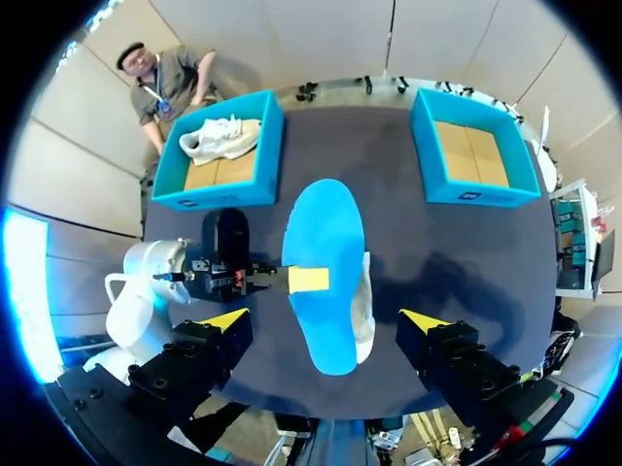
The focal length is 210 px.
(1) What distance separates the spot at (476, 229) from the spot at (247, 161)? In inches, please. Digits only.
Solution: 28.0
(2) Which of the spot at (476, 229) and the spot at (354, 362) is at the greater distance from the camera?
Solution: spot at (476, 229)
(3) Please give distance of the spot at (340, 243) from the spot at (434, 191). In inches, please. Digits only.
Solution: 14.0
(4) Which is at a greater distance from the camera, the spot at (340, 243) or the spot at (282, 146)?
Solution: spot at (282, 146)
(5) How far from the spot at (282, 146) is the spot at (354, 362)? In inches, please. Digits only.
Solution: 22.7
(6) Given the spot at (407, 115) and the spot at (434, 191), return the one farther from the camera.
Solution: spot at (407, 115)
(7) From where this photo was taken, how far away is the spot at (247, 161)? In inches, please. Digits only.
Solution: 22.1
